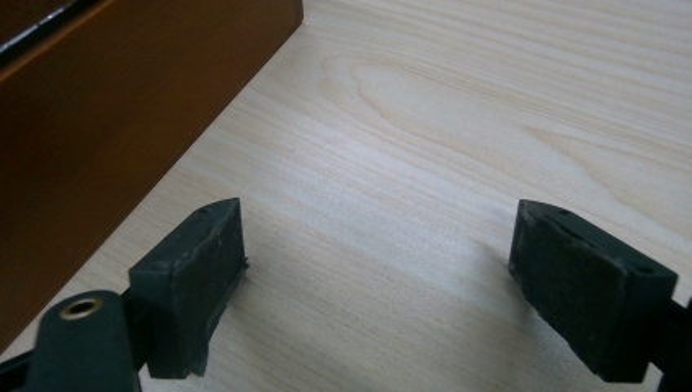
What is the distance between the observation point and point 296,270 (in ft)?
0.34

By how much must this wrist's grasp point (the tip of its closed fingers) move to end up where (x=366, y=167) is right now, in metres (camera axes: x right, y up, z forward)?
(-0.002, 0.018, 0.008)

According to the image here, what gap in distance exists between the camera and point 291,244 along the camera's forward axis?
0.11m

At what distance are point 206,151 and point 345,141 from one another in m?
0.05

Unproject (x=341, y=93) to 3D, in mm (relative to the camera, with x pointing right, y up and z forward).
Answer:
(-1, 40, 138)

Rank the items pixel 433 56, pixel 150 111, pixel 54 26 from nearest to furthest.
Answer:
pixel 54 26 < pixel 150 111 < pixel 433 56

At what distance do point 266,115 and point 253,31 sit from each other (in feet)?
0.10

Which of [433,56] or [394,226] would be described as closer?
[394,226]

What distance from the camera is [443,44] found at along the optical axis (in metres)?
0.15

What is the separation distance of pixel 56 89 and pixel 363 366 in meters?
0.10

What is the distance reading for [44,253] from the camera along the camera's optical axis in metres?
0.09

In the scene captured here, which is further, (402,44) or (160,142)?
(402,44)

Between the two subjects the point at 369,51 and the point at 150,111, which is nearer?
the point at 150,111

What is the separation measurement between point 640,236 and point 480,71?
0.265 ft

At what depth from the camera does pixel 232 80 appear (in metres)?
0.13

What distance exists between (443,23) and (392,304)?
0.418ft

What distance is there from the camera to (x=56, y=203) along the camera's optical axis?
0.293 feet

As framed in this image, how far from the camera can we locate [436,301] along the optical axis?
0.10m

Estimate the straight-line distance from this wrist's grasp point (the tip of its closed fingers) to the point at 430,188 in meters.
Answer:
0.02

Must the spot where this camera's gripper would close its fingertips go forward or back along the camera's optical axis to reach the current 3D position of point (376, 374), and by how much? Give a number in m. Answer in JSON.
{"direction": "back", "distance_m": 0.023}

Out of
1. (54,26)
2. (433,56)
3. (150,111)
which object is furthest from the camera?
(433,56)

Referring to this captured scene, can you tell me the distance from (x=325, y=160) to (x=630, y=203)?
100 mm

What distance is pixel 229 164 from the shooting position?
12.2 cm

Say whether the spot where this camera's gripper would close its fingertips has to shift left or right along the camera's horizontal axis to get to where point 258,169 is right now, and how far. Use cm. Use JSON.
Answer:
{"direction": "left", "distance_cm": 3.8}

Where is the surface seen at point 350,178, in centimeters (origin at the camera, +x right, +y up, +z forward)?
(0.2, 0.6, 11.8)

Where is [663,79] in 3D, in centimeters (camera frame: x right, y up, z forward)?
(12.7, 4.7, 14.0)

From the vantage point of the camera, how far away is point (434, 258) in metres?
0.10
